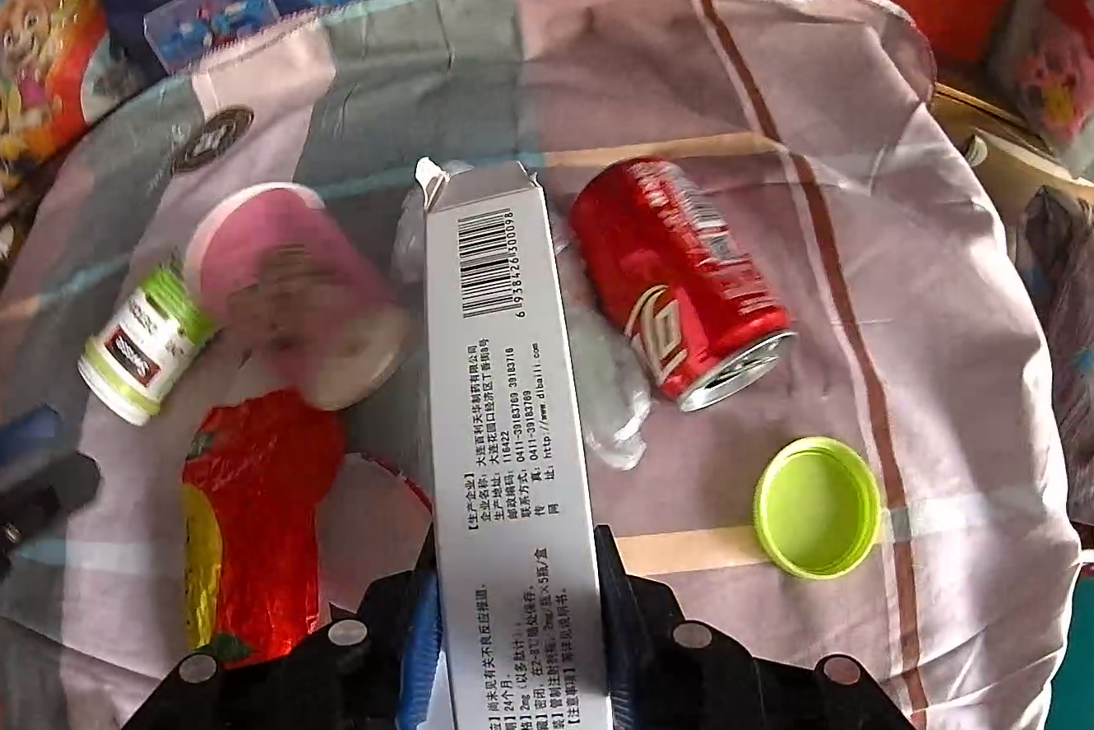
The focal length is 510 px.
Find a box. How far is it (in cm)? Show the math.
Pixel: (516, 554)
Opposite edges: (434, 486), (584, 471)
Apparent size = sqrt((584 - 434)^2 + (486 - 471)^2) = 151 px
Actual size: about 3.0 cm
Depth = focal length * actual size / apparent size = 510 * 3.0 / 151 = 10.1 cm
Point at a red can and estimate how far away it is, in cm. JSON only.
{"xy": [676, 279], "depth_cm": 16.1}
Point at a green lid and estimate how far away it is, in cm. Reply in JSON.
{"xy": [818, 495], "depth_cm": 17.2}
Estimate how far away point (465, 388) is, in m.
0.103
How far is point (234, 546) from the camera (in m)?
0.157
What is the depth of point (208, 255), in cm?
17.1
